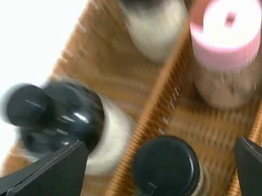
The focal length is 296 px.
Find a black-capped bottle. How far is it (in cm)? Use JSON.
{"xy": [167, 169], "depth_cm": 17.9}
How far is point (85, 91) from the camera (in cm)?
20.2
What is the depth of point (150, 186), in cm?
17.8
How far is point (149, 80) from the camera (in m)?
0.31
